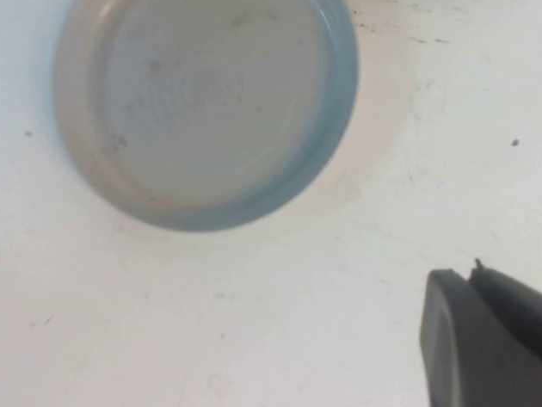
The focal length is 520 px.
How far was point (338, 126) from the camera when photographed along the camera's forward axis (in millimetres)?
318

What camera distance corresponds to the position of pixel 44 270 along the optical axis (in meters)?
0.346

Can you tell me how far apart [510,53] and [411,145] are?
0.075m

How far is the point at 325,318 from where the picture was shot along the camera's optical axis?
30.9cm

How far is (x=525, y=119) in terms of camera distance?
0.298 m

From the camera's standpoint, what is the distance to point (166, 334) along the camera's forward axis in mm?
326

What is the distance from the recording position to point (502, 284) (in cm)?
10.4

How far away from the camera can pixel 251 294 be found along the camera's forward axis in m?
0.319

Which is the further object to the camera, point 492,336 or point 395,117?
point 395,117

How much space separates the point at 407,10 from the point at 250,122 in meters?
0.114

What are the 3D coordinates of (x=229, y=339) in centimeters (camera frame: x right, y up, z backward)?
(-2.6, -8.4, -31.9)

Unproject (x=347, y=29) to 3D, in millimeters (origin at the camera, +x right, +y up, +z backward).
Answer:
(47, 106, -322)

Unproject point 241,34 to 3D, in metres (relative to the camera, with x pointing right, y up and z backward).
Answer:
(-0.019, 0.108, -0.334)

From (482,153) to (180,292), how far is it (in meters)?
0.199

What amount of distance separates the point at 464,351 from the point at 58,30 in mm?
358

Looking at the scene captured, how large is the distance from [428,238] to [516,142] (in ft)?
0.238

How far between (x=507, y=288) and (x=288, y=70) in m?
0.247

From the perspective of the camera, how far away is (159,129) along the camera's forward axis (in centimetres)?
33.9

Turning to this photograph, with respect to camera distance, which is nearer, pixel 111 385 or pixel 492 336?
pixel 492 336

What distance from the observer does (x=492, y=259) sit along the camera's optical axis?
0.296m
